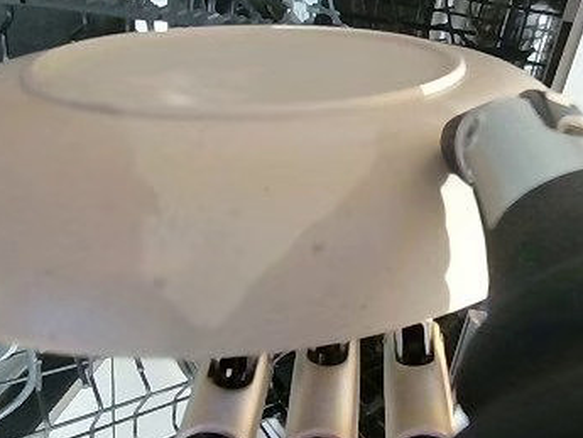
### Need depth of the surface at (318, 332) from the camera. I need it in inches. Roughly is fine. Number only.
4

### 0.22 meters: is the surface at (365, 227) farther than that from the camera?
No.

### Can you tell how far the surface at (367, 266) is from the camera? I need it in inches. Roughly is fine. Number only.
4

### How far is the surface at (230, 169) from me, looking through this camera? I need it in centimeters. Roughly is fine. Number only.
10

